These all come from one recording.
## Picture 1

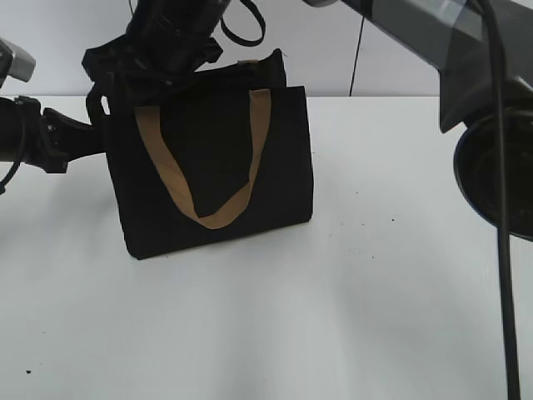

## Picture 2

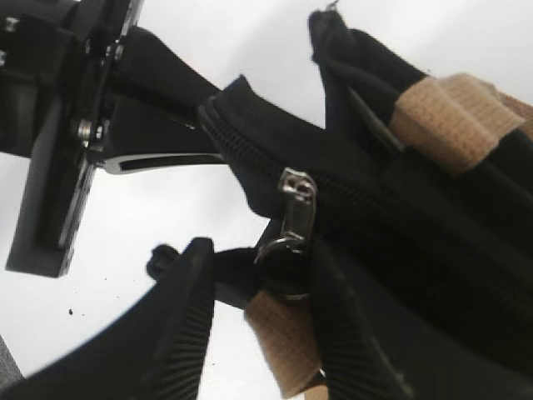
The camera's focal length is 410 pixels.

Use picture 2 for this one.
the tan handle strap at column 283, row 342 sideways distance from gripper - 5 mm to the right
